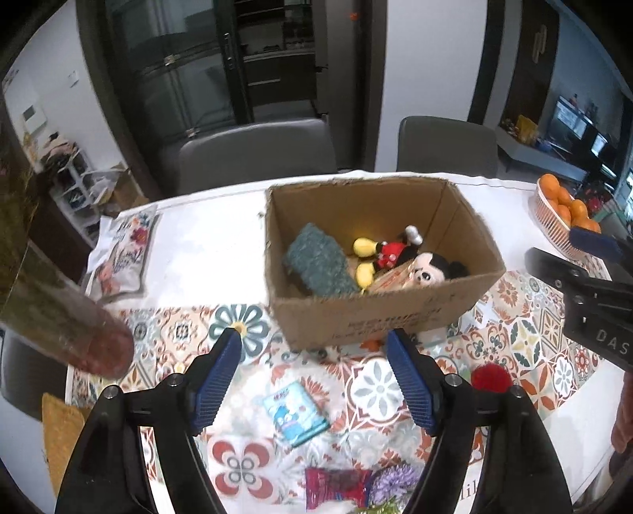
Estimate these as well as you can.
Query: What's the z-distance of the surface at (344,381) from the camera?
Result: ~28.1 centimeters
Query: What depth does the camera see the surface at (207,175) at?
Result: ~49.8 centimeters
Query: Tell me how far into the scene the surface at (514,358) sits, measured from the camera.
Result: ~26.6 centimeters
